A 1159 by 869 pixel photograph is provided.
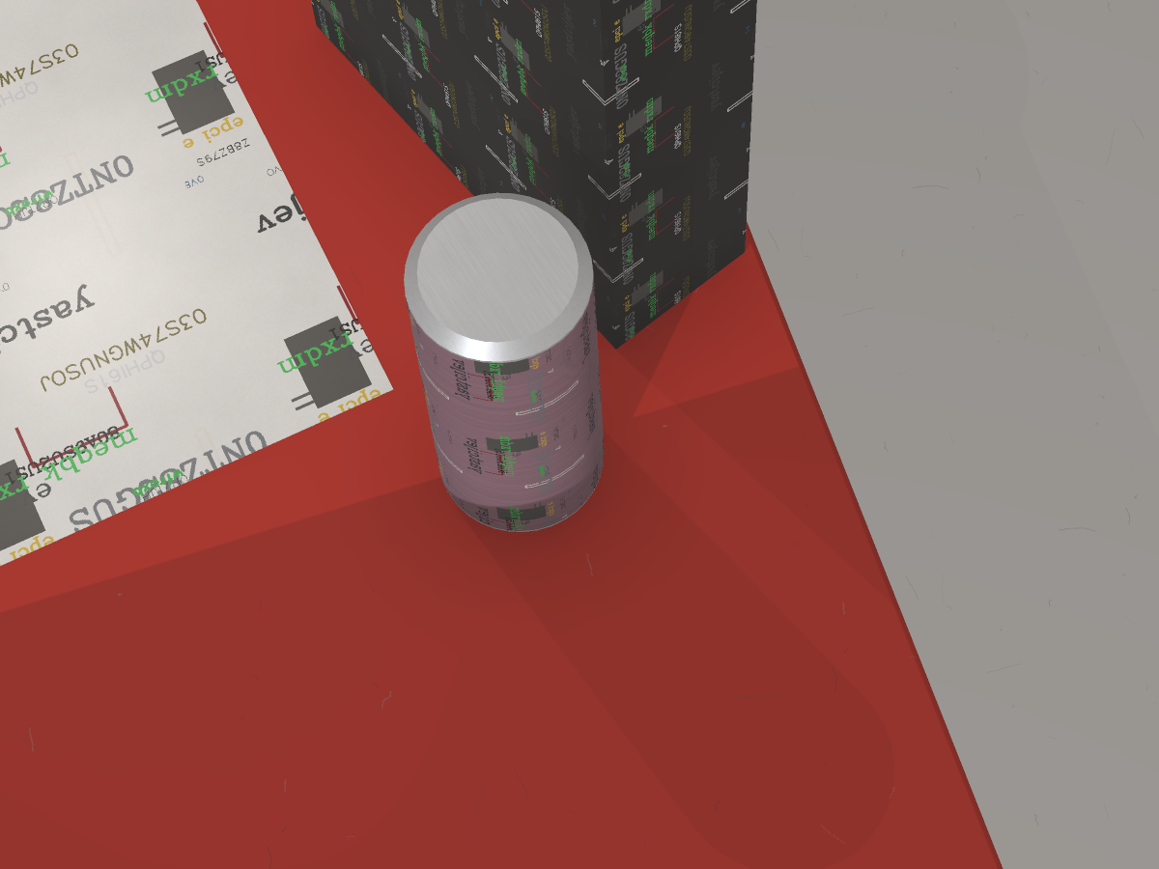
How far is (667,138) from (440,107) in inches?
4.52

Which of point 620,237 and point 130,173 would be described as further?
point 130,173

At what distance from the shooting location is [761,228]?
190.2 cm

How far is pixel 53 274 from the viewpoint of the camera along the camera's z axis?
3.051 feet

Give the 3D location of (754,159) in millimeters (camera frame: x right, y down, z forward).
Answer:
(121, -190, 1924)

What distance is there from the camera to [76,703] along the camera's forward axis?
86.9cm

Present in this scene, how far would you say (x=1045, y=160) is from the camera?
75.45 inches

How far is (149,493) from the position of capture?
2.942 ft

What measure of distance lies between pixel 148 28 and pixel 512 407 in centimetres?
25.4

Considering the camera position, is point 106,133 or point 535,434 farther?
point 106,133

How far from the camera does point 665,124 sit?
80.6 centimetres

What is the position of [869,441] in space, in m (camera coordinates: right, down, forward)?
(0.191, 0.005, 1.835)

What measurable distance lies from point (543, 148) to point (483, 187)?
0.274 feet

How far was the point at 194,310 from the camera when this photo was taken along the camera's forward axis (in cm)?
92.3

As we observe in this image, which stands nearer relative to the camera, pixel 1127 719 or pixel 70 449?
pixel 70 449

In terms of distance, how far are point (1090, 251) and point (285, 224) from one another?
3.452ft

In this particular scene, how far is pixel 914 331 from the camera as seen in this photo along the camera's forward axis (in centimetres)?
186.7

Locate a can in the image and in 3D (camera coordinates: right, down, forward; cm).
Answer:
(508, 358), at (-2.0, -2.1, 76.8)
